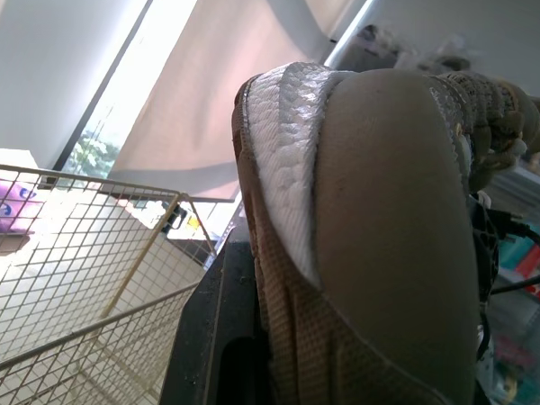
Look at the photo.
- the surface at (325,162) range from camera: 0.07 m.
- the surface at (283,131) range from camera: 0.07 m.
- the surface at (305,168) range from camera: 0.07 m.
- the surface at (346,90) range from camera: 0.08 m.
